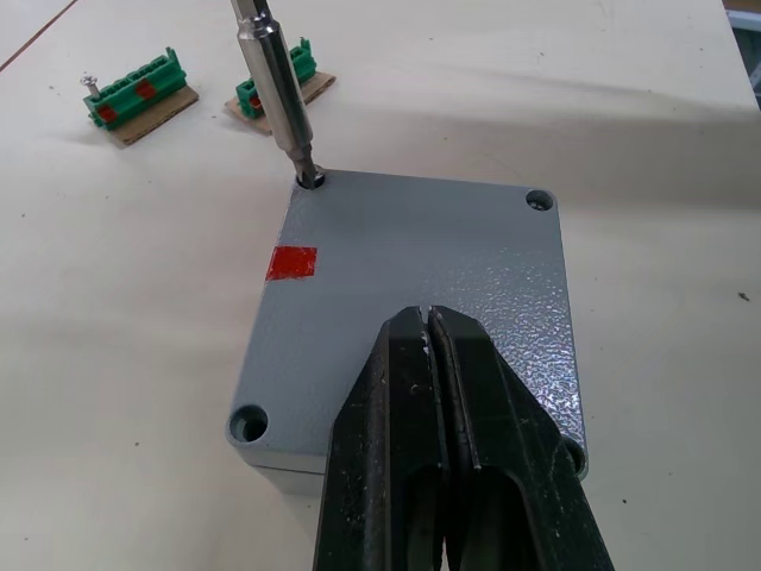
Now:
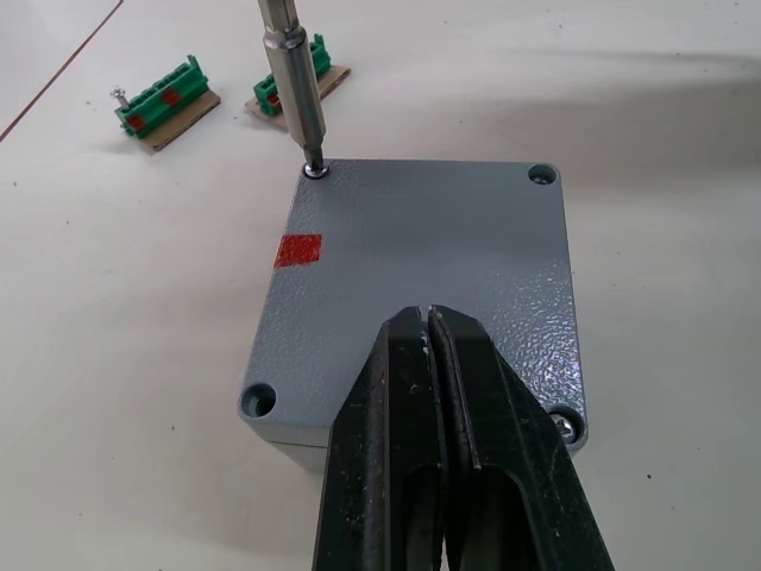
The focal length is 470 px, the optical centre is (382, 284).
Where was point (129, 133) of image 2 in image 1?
[97, 124]
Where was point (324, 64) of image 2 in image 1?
[309, 70]
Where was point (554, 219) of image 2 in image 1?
[555, 244]
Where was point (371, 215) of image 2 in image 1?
[373, 230]
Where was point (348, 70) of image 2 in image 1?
[333, 78]
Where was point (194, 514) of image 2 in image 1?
[160, 540]
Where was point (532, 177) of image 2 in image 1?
[529, 202]
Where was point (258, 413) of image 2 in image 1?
[247, 437]
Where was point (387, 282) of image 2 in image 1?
[390, 300]
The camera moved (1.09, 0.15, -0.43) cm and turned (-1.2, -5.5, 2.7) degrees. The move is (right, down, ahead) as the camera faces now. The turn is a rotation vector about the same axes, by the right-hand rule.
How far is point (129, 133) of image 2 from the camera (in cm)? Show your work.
Same point in image 1: (97, 124)
Lens distortion: small
Corrected for the turn = (97, 124) rotated by (1.2, 5.5, -2.7) degrees = (147, 134)
Shift in x = 147 - 129 = 18 px
Pixels from centre = 147 - 382 = -235 px
Depth = (focal length * move right - pixels from centre * move ahead) / shift = (470 * 1.09 - (-235) * (-0.43)) / 18 = (512.3 - 101.05) / 18 = 411.25 / 18 = 22.8 cm
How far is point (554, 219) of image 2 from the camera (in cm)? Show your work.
Same point in image 1: (555, 244)
Lens distortion: small
Corrected for the turn = (555, 244) rotated by (1.2, 5.5, -2.7) degrees = (606, 223)
Shift in x = 606 - 554 = 52 px
Pixels from centre = 606 - 382 = 224 px
Depth = (focal length * move right - pixels from centre * move ahead) / shift = (470 * 1.09 - 224 * (-0.43)) / 52 = (512.3 - (-96.32)) / 52 = 608.62 / 52 = 11.7 cm
